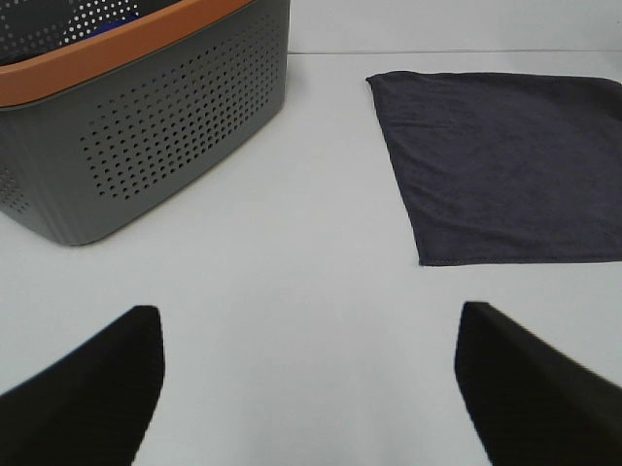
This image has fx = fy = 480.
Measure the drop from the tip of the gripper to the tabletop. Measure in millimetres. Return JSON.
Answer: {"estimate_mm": 256}
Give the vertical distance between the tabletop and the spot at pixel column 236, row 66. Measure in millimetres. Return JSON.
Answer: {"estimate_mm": 109}
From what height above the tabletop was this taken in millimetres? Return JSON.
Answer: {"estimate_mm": 366}
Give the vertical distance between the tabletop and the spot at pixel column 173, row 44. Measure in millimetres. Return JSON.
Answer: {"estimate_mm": 167}
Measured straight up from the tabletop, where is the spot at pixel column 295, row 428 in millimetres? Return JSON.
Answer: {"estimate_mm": 0}
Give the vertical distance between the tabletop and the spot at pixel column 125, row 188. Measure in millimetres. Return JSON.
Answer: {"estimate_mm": 51}
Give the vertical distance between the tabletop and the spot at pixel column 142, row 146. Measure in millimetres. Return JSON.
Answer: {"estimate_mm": 86}
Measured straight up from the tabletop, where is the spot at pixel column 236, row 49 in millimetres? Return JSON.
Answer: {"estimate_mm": 127}
